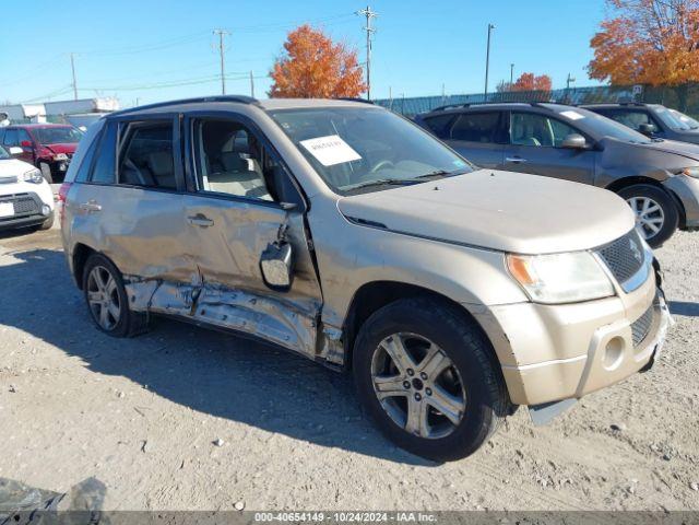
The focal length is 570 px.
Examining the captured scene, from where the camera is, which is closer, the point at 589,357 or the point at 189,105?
the point at 589,357

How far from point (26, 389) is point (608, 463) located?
3.74 m

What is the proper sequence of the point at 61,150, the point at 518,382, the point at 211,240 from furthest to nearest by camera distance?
the point at 61,150 → the point at 211,240 → the point at 518,382

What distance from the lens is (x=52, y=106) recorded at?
52.9 metres

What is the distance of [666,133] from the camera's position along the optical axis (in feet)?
35.0

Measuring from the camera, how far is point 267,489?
9.15ft

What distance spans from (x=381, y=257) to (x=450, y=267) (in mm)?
383

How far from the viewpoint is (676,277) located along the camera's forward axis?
559 cm

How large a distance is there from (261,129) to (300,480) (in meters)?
2.06

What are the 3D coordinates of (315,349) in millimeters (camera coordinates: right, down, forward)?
(-200, 504, 3283)

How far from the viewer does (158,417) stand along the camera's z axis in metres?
3.52

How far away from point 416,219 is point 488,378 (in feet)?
2.75

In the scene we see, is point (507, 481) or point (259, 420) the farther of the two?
point (259, 420)

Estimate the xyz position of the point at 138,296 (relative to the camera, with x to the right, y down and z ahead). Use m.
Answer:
(-1.67, 0.27, 4.47)

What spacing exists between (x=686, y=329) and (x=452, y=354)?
8.70ft

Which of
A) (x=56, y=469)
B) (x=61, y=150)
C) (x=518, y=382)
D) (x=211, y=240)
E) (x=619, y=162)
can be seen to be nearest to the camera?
(x=518, y=382)

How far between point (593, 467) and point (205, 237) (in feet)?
8.79

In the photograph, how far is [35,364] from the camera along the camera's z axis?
4340 mm

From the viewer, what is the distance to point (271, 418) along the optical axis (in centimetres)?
342

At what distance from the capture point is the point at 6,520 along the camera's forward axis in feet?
8.47

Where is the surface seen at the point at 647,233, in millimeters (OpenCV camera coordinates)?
(3547, -345, 6734)

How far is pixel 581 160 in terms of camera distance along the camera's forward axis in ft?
23.1
